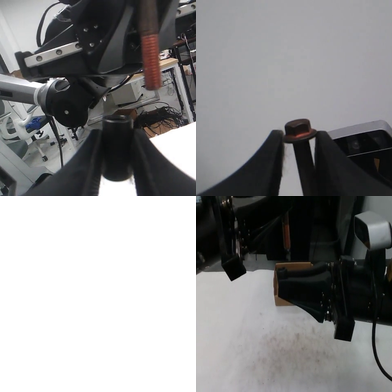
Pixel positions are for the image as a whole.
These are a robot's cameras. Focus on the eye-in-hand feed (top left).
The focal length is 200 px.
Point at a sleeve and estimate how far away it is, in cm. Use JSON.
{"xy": [116, 163], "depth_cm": 10.6}
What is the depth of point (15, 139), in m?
2.380
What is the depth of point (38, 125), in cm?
241.7
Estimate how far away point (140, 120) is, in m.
2.160
